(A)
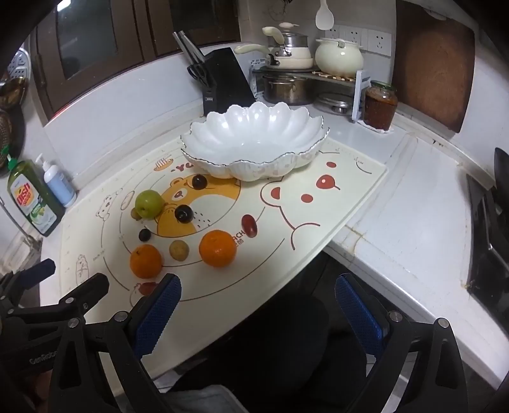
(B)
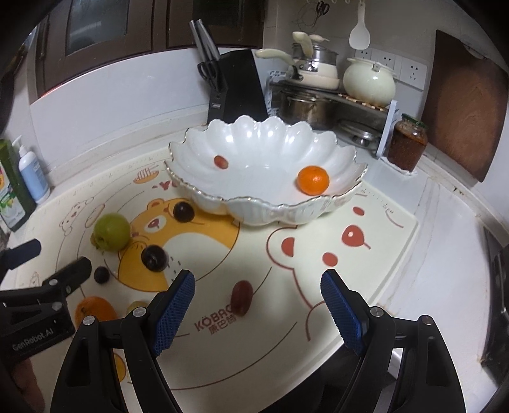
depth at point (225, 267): 0.20 m
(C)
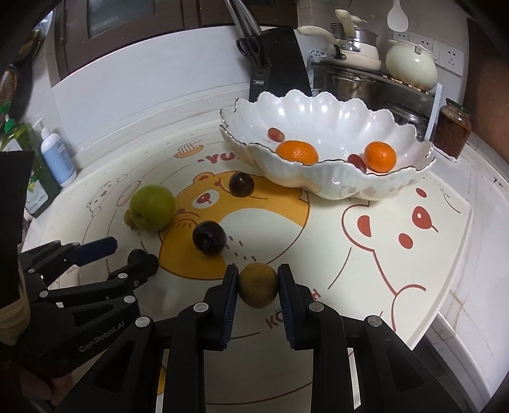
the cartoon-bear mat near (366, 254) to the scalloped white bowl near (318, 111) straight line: 0.28 m
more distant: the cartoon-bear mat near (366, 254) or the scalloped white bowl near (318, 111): the scalloped white bowl
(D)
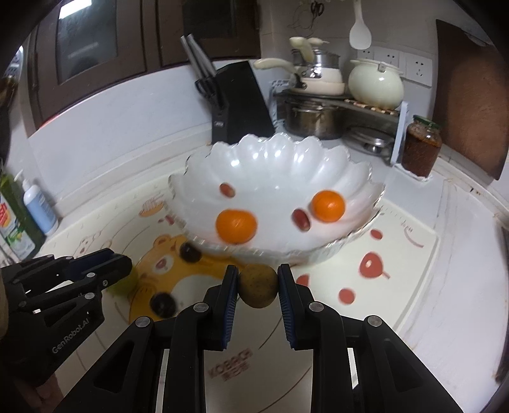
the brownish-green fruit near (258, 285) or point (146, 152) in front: the brownish-green fruit near (258, 285)
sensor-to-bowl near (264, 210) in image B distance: 0.17 m
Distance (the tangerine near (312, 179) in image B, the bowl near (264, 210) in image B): 0.12 m
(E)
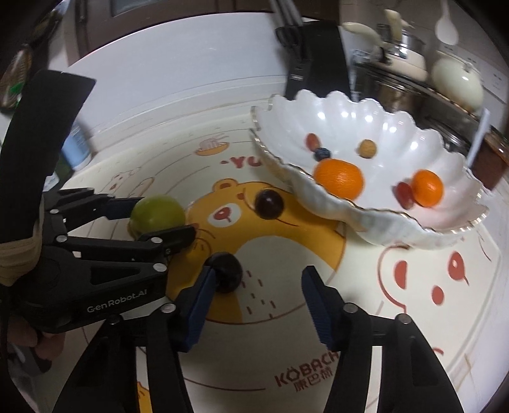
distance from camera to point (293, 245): 0.16 m
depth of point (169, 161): 0.26 m
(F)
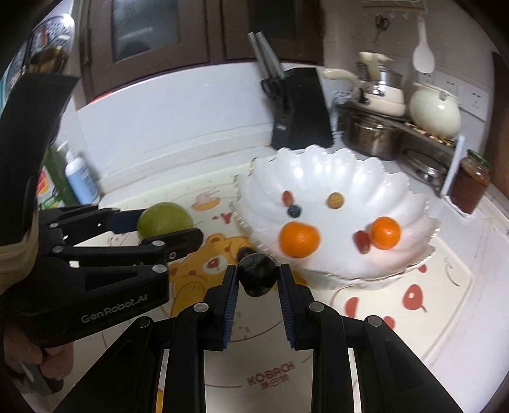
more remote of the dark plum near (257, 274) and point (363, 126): point (363, 126)
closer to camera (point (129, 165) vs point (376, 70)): point (376, 70)
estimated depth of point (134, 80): 0.35 m
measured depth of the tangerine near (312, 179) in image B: 0.26 m
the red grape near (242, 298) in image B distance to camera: 0.16 m
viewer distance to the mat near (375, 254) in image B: 0.22 m
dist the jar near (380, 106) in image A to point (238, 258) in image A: 0.55 m
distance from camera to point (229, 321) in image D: 0.08 m
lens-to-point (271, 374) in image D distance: 0.13 m
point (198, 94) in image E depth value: 0.38 m
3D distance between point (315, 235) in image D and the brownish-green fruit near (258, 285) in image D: 0.15 m
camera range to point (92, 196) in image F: 0.36 m
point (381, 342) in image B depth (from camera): 0.05 m
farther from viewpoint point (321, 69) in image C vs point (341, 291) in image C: point (321, 69) in image C
